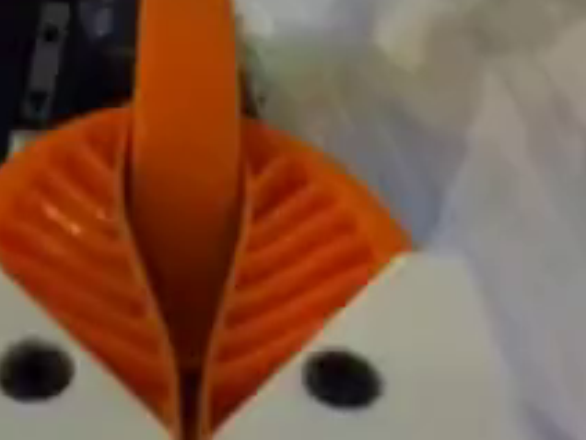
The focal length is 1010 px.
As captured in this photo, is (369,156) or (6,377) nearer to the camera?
(6,377)

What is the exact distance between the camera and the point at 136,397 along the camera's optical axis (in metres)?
0.12

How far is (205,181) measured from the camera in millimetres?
152

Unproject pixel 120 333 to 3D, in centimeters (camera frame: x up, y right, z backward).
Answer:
(-1.4, -2.1, -12.3)

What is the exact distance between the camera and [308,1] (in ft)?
1.40

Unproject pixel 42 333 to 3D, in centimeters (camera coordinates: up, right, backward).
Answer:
(-1.3, -2.9, -11.7)

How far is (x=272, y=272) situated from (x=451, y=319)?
2.4cm

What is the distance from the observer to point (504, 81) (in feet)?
1.08

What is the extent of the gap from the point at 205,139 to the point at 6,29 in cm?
12.8

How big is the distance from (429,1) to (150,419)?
277mm

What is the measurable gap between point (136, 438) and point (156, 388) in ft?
0.04

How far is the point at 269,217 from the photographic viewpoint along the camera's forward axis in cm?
14.7

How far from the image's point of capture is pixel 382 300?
0.13m

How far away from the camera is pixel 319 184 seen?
0.15 m

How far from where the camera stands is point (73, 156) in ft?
0.50

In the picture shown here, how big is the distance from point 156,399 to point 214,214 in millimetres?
41

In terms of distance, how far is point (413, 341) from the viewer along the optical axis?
123 mm

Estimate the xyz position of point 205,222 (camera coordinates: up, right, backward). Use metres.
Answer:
(0.000, -0.013, -0.150)

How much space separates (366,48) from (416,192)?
6.3 centimetres
